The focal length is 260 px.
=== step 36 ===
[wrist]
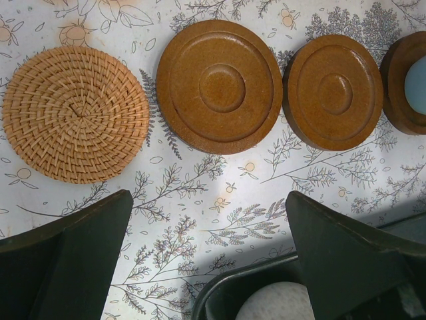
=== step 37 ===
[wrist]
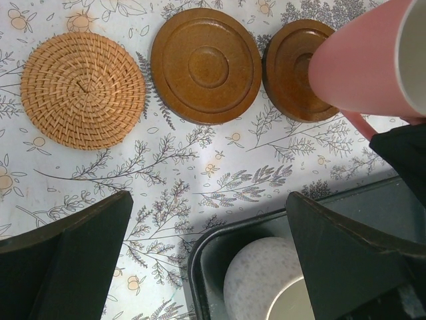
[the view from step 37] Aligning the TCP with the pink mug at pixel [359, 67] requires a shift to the right.
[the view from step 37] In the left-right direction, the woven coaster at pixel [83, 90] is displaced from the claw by 107 millimetres to the left.
